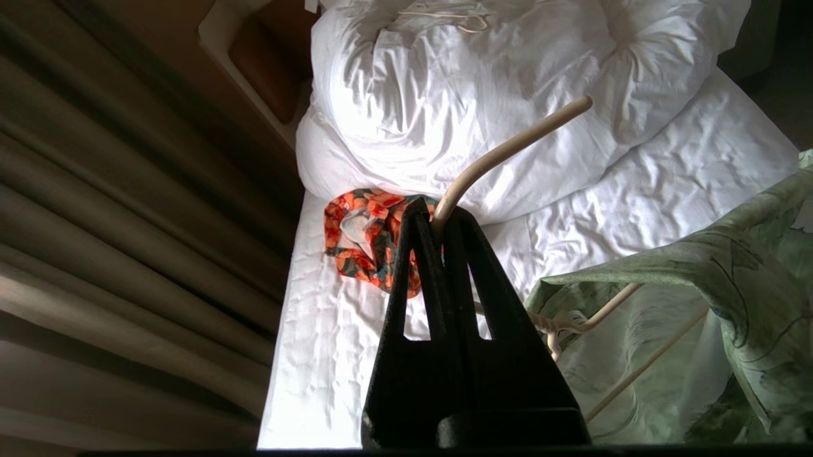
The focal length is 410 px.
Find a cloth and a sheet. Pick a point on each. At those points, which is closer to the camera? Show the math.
Cloth: at (362, 213), depth ≈ 101.7 cm
Sheet: at (721, 154), depth ≈ 76.0 cm
Comparison: 76.0 < 101.7
Closer: sheet
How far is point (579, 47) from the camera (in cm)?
82.5
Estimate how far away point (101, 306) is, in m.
1.235
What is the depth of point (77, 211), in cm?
127.7
